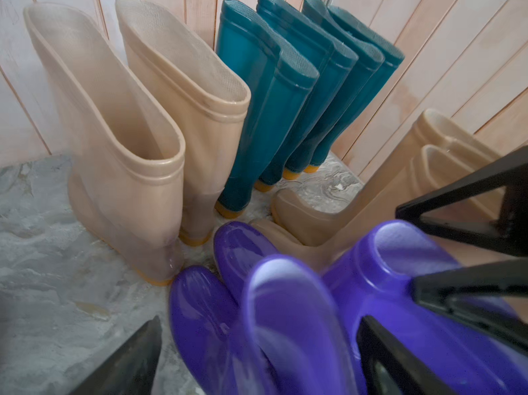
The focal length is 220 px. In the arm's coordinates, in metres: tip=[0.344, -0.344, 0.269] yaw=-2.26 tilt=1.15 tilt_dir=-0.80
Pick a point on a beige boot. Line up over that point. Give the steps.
Beige boot: pixel (203, 94)
Going straight down, the gripper lands at: (211, 368)
Gap right in the image ≈ -0.044 m
Gap up in the image ≈ 0.132 m
Image right, in the arm's axes = (cos(yaw), sin(yaw)) = (cos(-2.26), sin(-2.26)) = (-0.636, -0.772)
Image up, in the arm's axes = (-sin(yaw), cos(yaw)) = (0.772, -0.636)
Move = gap right × image right + gap up × image up = -0.044 × (-0.636, -0.772) + 0.132 × (0.772, -0.636) = (0.130, -0.050) m
New position = tip + move = (0.344, -0.344) + (0.130, -0.050) = (0.474, -0.394) m
Distance to move = √(0.130² + (-0.050)²) = 0.139 m
Lined up before moving (within 0.02 m)? 0.139 ≥ 0.02, so no
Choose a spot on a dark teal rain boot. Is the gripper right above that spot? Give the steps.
Dark teal rain boot: pixel (279, 74)
Going straight down, the gripper lands at: (211, 368)
Gap right in the image ≈ 0.021 m
Gap up in the image ≈ 0.218 m
Image right, in the arm's axes = (cos(yaw), sin(yaw)) = (cos(-2.26), sin(-2.26)) = (-0.636, -0.772)
Image up, in the arm's axes = (-sin(yaw), cos(yaw)) = (0.772, -0.636)
Move = gap right × image right + gap up × image up = 0.021 × (-0.636, -0.772) + 0.218 × (0.772, -0.636) = (0.155, -0.155) m
New position = tip + move = (0.344, -0.344) + (0.155, -0.155) = (0.499, -0.499) m
Distance to move = √(0.155² + (-0.155)²) = 0.219 m
Lined up (within 0.02 m)? 0.219 ≥ 0.02, so no
